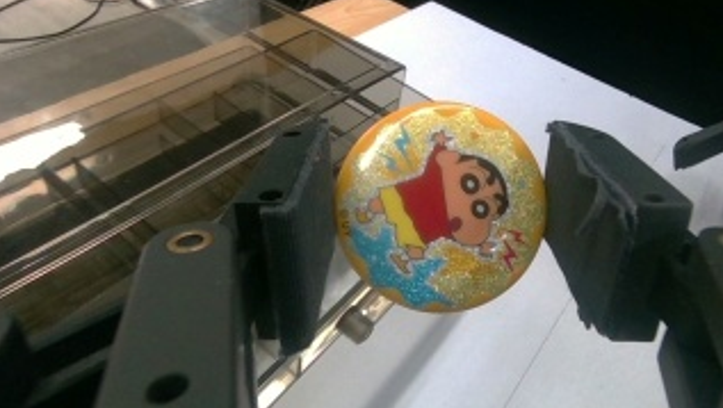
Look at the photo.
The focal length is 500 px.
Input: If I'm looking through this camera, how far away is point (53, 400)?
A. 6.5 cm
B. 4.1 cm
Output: A. 6.5 cm
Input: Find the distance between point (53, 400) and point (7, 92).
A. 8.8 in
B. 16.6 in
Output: A. 8.8 in
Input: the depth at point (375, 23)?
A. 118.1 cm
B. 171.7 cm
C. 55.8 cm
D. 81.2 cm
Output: C. 55.8 cm
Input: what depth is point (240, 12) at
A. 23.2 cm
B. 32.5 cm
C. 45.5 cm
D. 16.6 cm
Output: B. 32.5 cm
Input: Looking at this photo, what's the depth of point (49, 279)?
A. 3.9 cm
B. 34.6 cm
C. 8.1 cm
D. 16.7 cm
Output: D. 16.7 cm
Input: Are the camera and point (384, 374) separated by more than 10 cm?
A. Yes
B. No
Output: A. Yes
